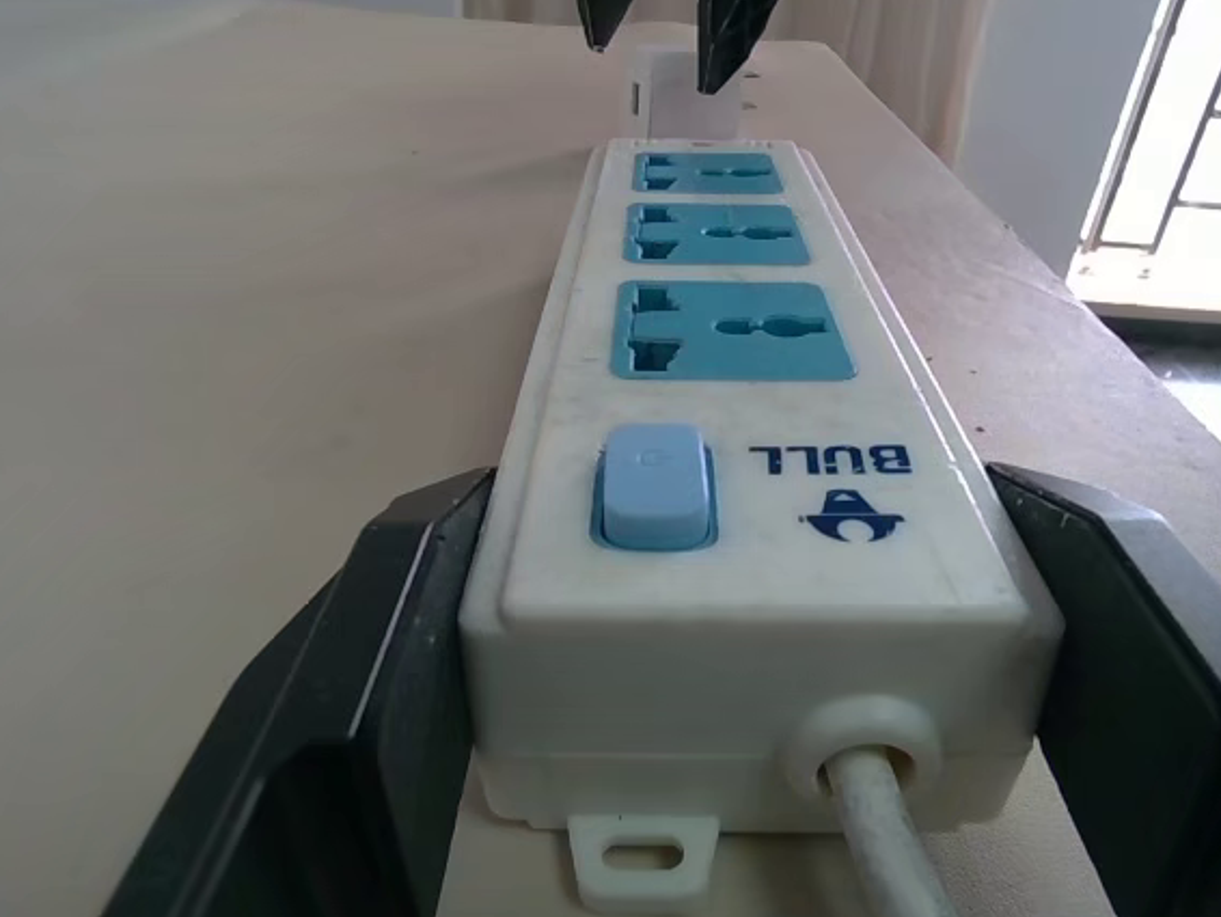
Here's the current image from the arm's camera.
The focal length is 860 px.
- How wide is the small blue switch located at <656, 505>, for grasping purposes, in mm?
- 12 millimetres
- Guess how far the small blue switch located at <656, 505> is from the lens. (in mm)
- 86 millimetres
